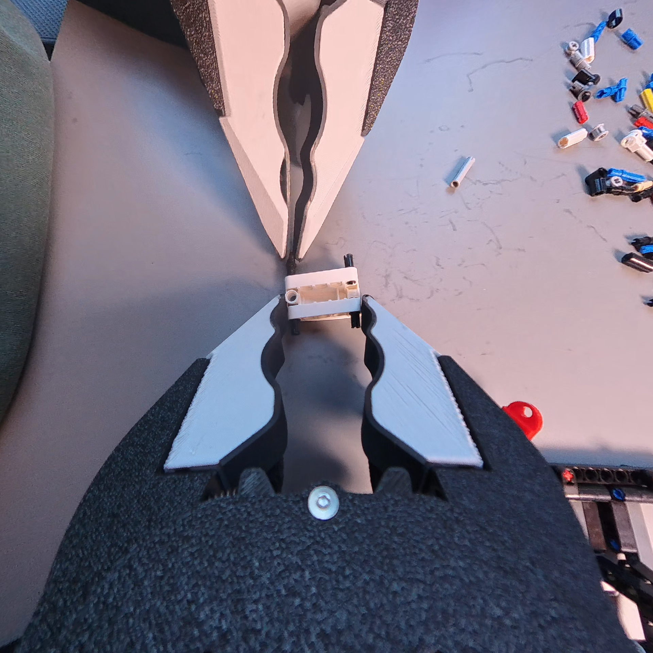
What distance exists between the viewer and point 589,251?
17.5 centimetres

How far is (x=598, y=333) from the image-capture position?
165mm

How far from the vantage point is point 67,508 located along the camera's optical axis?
0.13 m

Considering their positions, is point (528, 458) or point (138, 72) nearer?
point (528, 458)

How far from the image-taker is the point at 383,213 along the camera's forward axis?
0.17 meters

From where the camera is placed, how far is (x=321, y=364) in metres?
0.15

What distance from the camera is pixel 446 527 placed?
0.05m

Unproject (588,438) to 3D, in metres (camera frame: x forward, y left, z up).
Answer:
(0.153, -0.146, -0.062)

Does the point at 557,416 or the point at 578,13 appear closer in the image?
the point at 557,416

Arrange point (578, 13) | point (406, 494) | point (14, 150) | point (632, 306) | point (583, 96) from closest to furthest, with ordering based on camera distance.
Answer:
point (406, 494) → point (14, 150) → point (632, 306) → point (583, 96) → point (578, 13)

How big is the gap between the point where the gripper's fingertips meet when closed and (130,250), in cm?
11.4

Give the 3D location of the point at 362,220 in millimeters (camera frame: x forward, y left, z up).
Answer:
(168, -22, 65)

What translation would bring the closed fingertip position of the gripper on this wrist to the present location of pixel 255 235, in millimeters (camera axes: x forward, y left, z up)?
(8, 42, 39)

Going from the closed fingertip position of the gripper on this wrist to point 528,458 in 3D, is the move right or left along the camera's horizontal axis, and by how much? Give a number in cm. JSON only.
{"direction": "right", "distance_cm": 4.7}

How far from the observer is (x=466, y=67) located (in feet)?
0.64

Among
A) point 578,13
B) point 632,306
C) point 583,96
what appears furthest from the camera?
point 578,13

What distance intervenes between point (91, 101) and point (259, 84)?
0.14 m

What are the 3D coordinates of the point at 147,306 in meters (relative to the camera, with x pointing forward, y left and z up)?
(0.149, 0.097, 0.011)

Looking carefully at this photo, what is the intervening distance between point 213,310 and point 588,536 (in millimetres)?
220

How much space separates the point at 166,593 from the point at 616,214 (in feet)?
0.92

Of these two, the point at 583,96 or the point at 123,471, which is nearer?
the point at 123,471

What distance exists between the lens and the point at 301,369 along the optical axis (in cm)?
14.9

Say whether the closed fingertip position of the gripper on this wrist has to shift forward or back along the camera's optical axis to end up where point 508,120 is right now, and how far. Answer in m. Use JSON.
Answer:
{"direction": "forward", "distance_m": 0.037}

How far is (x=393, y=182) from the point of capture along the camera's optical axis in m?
0.17

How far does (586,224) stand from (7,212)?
0.33 metres

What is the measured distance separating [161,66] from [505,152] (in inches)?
9.17

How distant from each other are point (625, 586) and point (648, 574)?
2.0 cm
